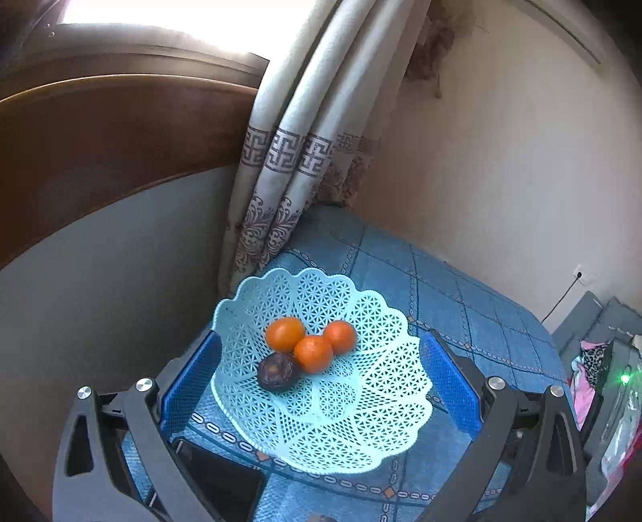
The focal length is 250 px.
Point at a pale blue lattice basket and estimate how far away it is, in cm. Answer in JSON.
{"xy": [362, 412], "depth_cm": 21.4}
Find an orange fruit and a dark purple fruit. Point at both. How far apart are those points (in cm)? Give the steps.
Orange fruit: at (284, 332), depth ≈ 23.2 cm
Dark purple fruit: at (279, 372), depth ≈ 20.3 cm
Difference in the image plane ≈ 3.0 cm
Depth difference = 23.2 - 20.3 = 2.9 cm
Distance = √(difference in the image plane² + depth difference²) = √(3.0² + 2.9²) = 4.2 cm
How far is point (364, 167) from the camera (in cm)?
77.2
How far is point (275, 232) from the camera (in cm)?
32.7
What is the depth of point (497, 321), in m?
0.452
